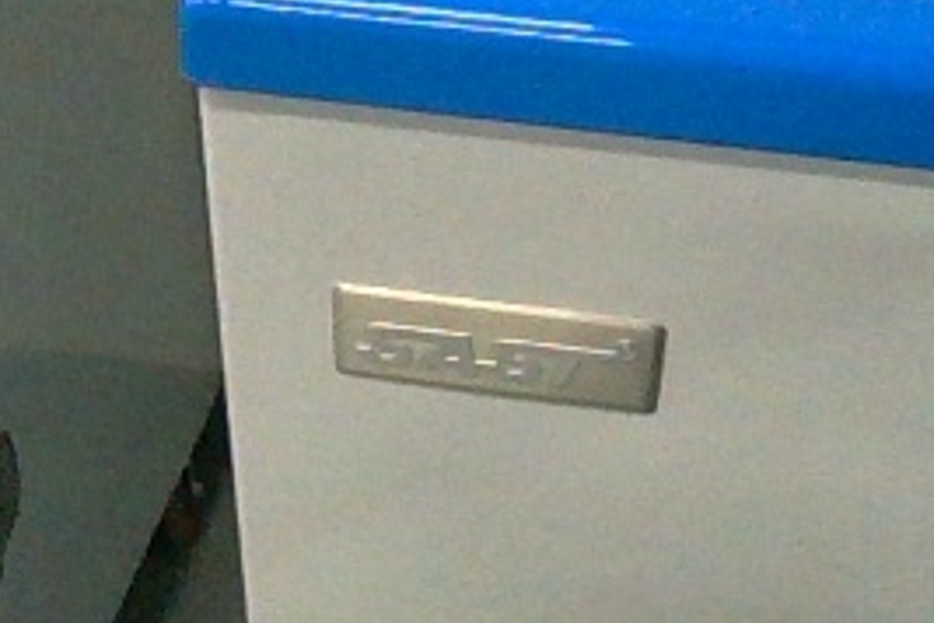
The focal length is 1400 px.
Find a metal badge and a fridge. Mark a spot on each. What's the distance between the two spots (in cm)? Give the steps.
Metal badge: pixel (557, 355), depth: about 30.5 cm
Fridge: pixel (876, 54), depth: about 25.4 cm
Gap in the image plane: about 8.1 cm
Depth gap = 30.5 - 25.4 = 5.1 cm
Total distance = sqrt(gap in the image plane^2 + depth gap^2) = sqrt(8.1^2 + 5.1^2) = 9.6 cm
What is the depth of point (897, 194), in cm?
27.0
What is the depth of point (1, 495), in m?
0.099
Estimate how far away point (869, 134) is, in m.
0.261
